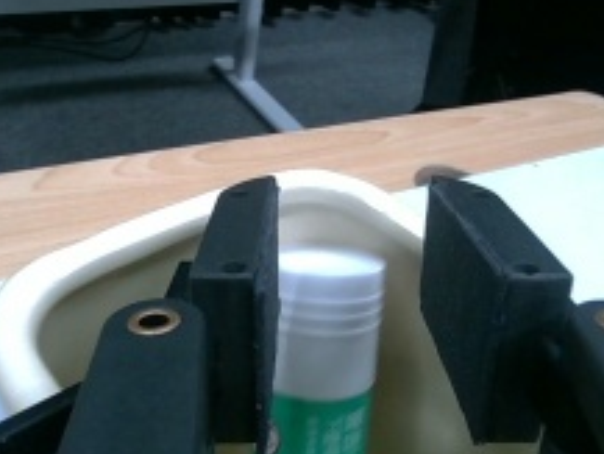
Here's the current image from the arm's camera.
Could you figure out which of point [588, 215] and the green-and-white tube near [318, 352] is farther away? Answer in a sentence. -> Between the green-and-white tube near [318, 352] and point [588, 215], the one that lies farther from the camera is point [588, 215].
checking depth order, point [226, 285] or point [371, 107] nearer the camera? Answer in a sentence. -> In the depth comparison of point [226, 285] and point [371, 107], the closer one is point [226, 285].
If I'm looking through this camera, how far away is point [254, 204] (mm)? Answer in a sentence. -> The camera's distance to point [254, 204] comes out to 99 millimeters.
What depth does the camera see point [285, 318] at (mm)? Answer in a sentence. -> Point [285, 318] has a depth from the camera of 103 millimeters.
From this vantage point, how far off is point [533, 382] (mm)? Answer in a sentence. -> The photo places point [533, 382] at a depth of 81 millimeters.
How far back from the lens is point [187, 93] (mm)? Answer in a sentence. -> The camera sees point [187, 93] at a depth of 1753 millimeters.
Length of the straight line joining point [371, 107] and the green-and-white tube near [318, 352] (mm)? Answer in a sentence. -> Measured in 3D, the distance from point [371, 107] to the green-and-white tube near [318, 352] is 1820 millimeters.
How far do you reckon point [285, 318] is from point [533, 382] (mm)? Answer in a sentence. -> A straight line from point [285, 318] to point [533, 382] would be 41 millimeters long.
